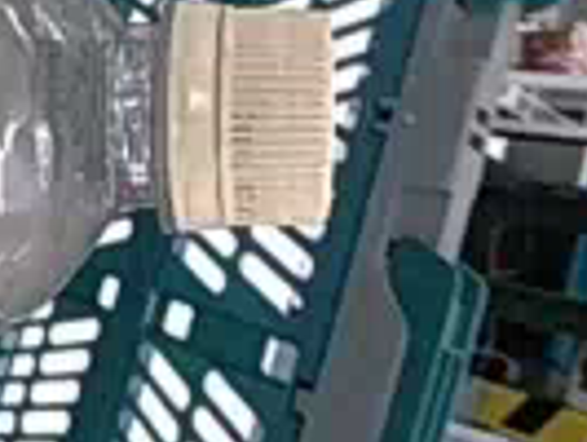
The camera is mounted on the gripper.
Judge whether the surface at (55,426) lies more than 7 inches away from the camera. yes
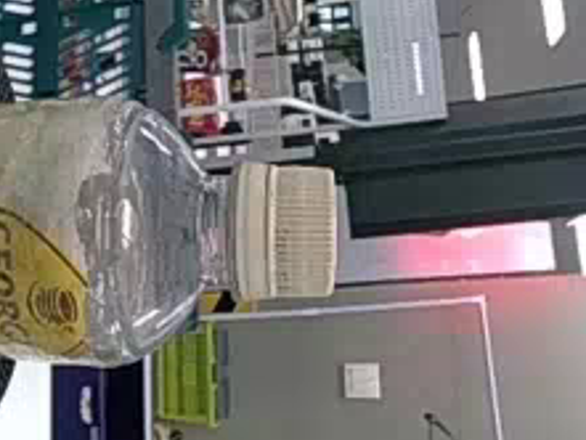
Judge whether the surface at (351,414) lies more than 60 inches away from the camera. yes
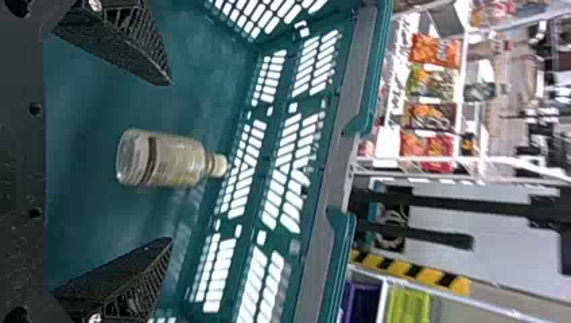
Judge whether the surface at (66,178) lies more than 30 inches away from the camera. no
